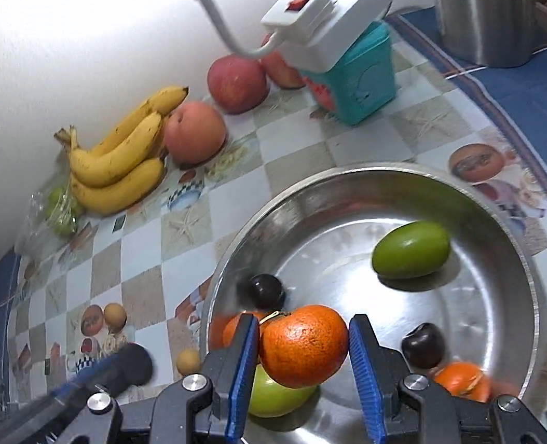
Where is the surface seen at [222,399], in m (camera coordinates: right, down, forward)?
(-0.014, 0.046, 0.073)

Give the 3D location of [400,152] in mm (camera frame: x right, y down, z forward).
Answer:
(111, -63, 263)

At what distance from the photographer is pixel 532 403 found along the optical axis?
0.419 feet

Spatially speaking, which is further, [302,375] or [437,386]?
[302,375]

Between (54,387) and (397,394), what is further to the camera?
(54,387)

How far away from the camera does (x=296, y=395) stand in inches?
7.10

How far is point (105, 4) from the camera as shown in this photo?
0.315 m

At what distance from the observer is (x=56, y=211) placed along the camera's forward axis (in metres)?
0.415

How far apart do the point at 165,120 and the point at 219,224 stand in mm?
172

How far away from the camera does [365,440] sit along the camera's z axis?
16.7 cm

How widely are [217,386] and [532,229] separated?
0.770ft

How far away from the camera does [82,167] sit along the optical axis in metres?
0.374

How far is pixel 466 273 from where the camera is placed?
0.190 metres

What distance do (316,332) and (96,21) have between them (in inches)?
18.57

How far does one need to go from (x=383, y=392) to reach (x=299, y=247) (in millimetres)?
187

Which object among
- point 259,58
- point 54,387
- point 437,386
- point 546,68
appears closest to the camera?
point 437,386

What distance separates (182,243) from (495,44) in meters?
0.403

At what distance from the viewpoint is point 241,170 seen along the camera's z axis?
331 mm

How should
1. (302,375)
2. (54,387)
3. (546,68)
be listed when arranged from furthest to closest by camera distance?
(54,387) → (546,68) → (302,375)

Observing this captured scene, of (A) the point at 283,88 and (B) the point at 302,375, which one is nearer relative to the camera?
(B) the point at 302,375

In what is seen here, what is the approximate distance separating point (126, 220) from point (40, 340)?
9.84 inches

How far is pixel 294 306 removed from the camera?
237 mm

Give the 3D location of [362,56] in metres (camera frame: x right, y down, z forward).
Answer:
(0.072, -0.141, 0.235)
